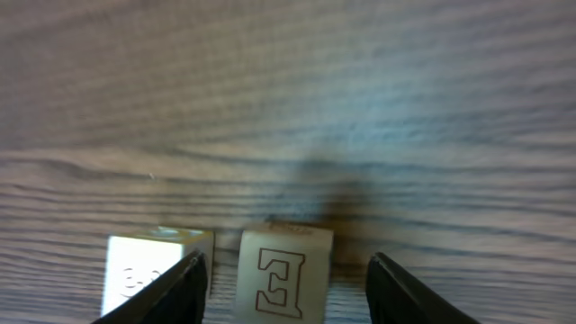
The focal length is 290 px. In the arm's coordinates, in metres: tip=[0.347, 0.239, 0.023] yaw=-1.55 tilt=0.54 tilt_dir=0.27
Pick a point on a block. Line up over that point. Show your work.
Block: at (284, 248)
Going straight down, the gripper lands at: (284, 267)
Gap right in the picture: about 0.000 m
Gap up in the picture: about 0.006 m
Picture right, in the arm's axes = (cos(yaw), sin(yaw)) = (cos(-1.55), sin(-1.55)) = (0.021, -1.000)
Picture up, in the arm's axes = (-sin(yaw), cos(yaw)) = (1.000, 0.021)
Move = gap right * picture right + gap up * picture up = 0.000 * (0.021, -1.000) + 0.006 * (1.000, 0.021) = (0.006, 0.000) m
Target = tip + move = (0.347, 0.239) + (0.006, 0.000) = (0.353, 0.239) m
Length of the move = sqrt(0.006^2 + 0.000^2) = 0.006 m
Already lined up (within 0.02 m)? 0.006 < 0.02, so yes
